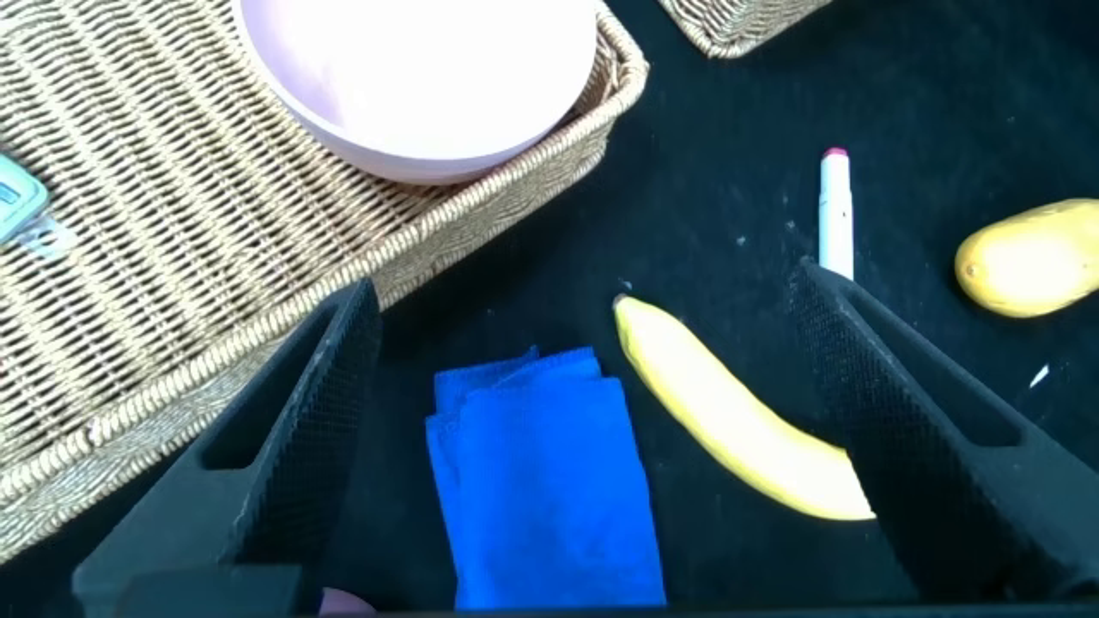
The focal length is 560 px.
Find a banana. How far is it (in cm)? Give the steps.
Location: (780, 460)
Edges: (617, 327), (860, 519)
Apparent span = √((860 - 617)² + (519 - 327)²) = 310 px
Physical span ≈ 15.0 cm
Distance = focal length · physical span / apparent span = 560 · 15.0 / 310 = 27.1 cm
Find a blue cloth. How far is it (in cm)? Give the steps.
Location: (540, 474)
Edges: (441, 503), (641, 469)
Apparent span = √((641 - 441)² + (503 - 469)²) = 203 px
Physical span ≈ 9.1 cm
Distance = focal length · physical span / apparent span = 560 · 9.1 / 203 = 25.1 cm
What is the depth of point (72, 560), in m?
0.228
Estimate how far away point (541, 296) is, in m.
0.293
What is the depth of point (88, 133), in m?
0.265
